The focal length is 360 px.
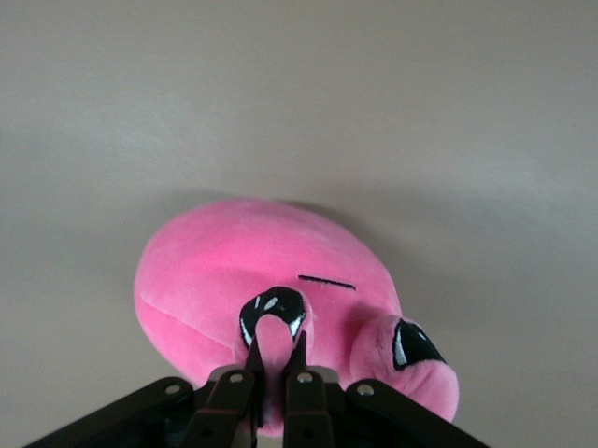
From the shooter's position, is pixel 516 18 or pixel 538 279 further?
pixel 538 279

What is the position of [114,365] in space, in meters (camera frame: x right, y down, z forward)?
(-0.178, 0.130, 0.340)

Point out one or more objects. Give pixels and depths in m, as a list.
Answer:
- toy (243, 271): 0.201 m

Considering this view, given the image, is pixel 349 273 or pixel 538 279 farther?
pixel 538 279

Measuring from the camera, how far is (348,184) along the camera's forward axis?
318 mm

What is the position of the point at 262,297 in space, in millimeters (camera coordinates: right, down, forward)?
(-17, 30, 155)

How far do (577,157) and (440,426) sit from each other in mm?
329

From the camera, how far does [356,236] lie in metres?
0.325

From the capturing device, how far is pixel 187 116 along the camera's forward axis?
305 millimetres

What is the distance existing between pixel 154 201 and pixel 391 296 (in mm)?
216

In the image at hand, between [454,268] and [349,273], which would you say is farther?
[454,268]

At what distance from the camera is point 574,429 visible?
0.363m

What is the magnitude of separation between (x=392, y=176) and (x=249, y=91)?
0.469 ft

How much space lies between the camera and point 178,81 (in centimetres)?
30.1

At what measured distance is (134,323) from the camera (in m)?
0.334

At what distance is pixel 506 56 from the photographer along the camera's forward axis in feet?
0.997

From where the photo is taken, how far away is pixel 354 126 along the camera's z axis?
310mm

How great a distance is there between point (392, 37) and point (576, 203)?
8.77 inches
